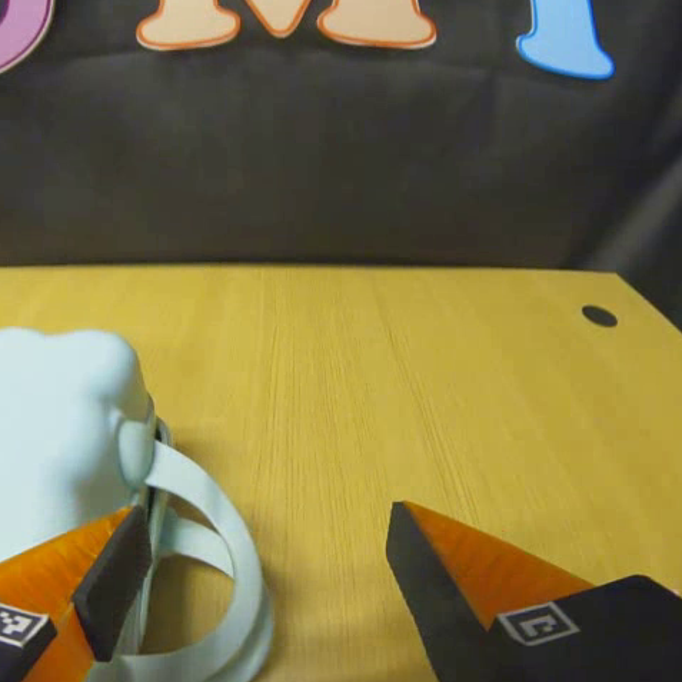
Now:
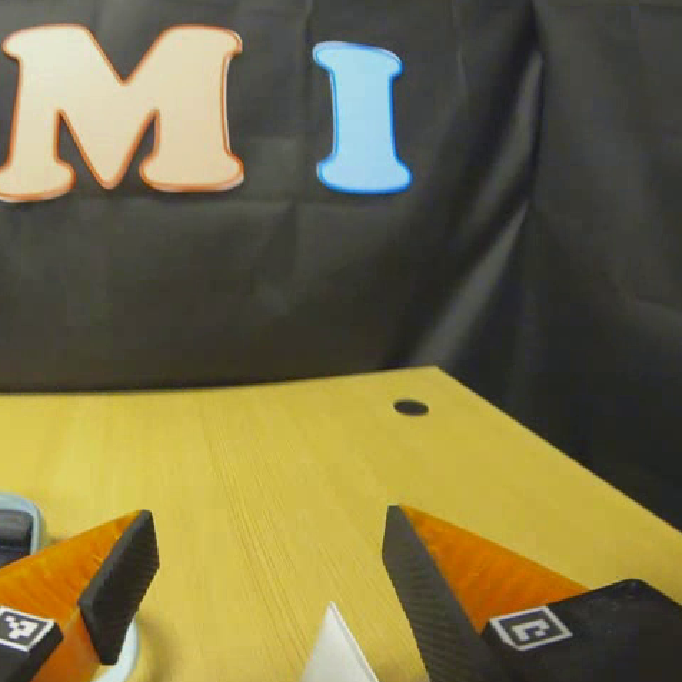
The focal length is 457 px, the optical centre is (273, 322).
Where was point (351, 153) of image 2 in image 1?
[550, 33]
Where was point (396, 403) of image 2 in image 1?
[584, 309]
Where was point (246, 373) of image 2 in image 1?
[423, 256]
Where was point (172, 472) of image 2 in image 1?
[340, 359]
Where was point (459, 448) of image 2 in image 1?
[648, 367]
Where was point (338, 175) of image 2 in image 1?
[538, 52]
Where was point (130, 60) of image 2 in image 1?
out of view
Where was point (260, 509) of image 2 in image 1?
[451, 414]
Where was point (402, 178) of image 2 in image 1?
[604, 67]
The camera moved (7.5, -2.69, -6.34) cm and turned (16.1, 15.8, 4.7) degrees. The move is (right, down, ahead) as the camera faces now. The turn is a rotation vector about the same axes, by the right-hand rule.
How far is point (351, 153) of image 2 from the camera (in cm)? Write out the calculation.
In image 1: (550, 33)
Lens distortion: too large to triangulate
Depth ≈ 65.3 cm
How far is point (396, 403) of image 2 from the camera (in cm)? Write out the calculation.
In image 1: (584, 309)
Lens distortion: too large to triangulate
Depth ≈ 64.6 cm
